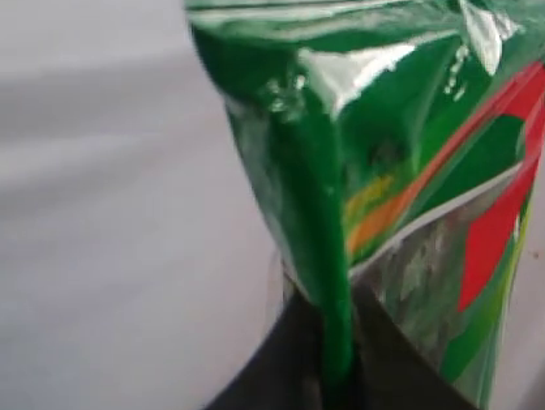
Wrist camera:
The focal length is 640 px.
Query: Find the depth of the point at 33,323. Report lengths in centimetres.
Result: 39.9 centimetres
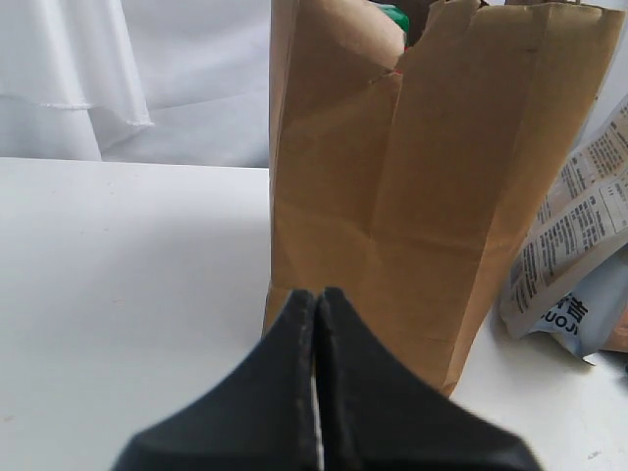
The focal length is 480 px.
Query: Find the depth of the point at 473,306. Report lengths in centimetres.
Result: 27.6 centimetres
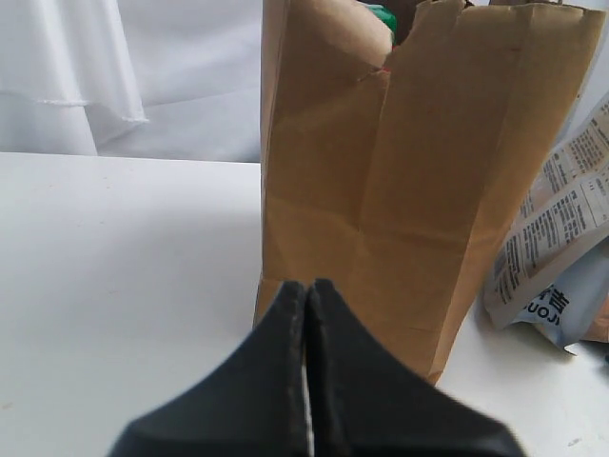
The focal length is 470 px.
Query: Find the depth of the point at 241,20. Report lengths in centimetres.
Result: 80.1 centimetres
